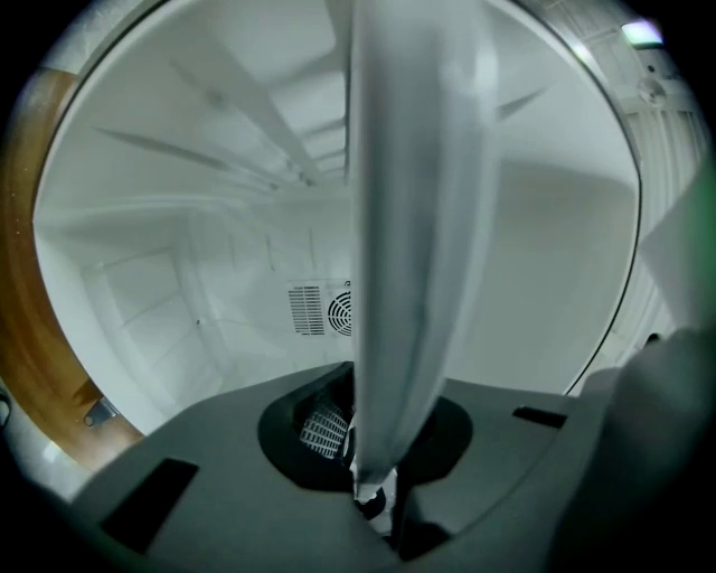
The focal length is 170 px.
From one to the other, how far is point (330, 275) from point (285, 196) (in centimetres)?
12.1

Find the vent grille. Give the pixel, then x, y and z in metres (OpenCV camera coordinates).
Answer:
(324,309), at (-0.053, 0.038, 0.252)

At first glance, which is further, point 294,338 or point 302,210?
point 294,338

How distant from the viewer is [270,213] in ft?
0.638

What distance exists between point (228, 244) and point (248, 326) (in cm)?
13.7

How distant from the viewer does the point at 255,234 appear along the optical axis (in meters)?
0.202

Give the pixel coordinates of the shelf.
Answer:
[412, 224]

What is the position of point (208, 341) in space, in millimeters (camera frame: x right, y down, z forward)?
(-258, 98, 223)

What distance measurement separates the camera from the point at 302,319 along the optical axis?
10.07 inches

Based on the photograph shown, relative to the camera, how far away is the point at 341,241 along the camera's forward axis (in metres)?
0.217

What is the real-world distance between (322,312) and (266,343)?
123 mm

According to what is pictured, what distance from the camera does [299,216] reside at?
0.659ft

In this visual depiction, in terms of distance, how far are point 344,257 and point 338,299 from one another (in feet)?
0.207

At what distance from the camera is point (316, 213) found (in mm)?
202

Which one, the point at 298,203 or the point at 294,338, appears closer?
the point at 298,203

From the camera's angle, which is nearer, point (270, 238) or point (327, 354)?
point (270, 238)

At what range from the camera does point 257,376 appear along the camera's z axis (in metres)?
0.294

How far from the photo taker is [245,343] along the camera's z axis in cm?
26.2

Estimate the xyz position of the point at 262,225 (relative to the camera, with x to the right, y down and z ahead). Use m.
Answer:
(-0.129, -0.079, 0.199)
